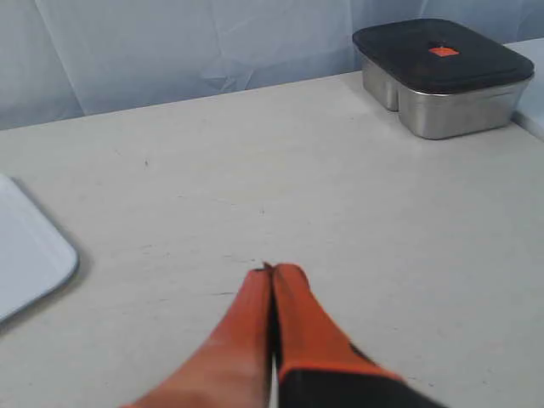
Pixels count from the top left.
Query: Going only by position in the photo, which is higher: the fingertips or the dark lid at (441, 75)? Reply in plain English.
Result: In the photo, the dark lid at (441, 75) appears higher than the fingertips.
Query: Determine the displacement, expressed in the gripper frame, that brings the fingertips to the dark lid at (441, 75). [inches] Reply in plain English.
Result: 7.5 inches right, 1.0 inches up and 14.7 inches forward in the hand's frame.
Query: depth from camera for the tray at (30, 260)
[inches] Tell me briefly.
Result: 15.3 inches, roughly.
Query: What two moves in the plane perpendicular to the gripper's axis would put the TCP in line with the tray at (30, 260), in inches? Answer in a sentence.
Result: To center the tray at (30, 260) on the tool axis, the gripper moves 8.7 inches left and 5.0 inches down.
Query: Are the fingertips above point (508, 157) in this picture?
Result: No.
